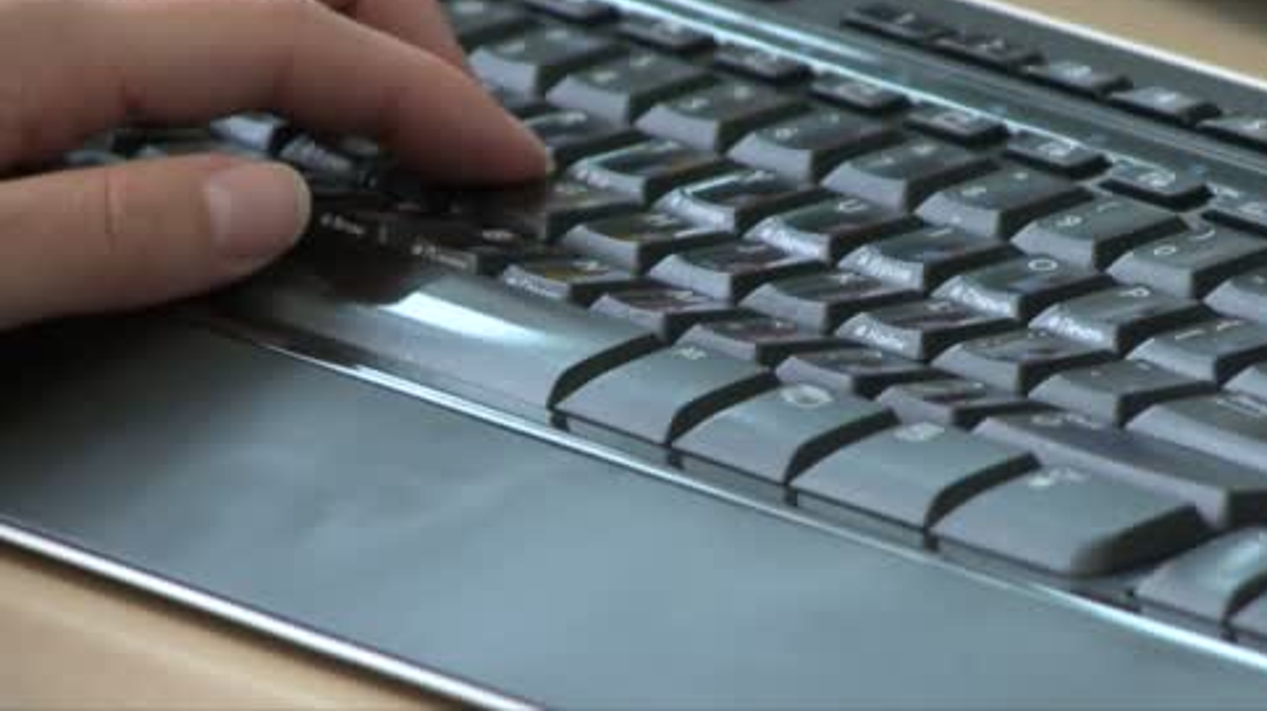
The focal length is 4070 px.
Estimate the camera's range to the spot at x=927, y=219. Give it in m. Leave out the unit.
0.741
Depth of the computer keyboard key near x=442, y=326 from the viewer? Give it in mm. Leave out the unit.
692
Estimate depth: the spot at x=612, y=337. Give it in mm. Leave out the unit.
680
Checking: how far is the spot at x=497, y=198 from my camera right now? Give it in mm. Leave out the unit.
758
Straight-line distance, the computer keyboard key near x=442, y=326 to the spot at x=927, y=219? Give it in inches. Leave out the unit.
3.9
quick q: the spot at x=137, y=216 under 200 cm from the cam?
yes
